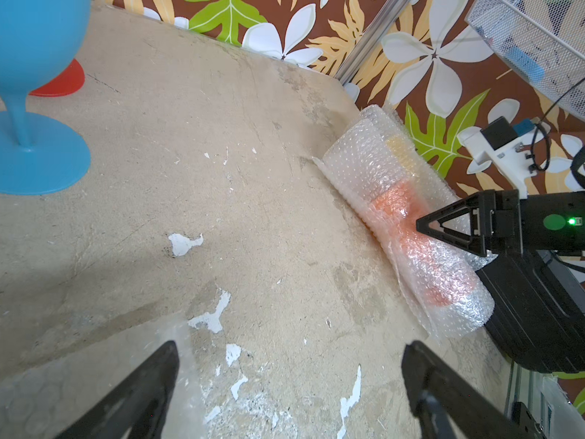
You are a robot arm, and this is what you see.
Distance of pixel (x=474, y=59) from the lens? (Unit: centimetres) 51.5 cm
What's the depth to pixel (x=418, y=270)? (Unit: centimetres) 33.9 cm
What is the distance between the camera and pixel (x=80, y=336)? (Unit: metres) 0.158 m
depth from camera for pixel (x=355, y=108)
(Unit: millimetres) 637 mm
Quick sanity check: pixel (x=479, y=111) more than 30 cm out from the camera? yep
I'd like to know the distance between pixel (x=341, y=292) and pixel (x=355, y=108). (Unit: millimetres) 497 mm
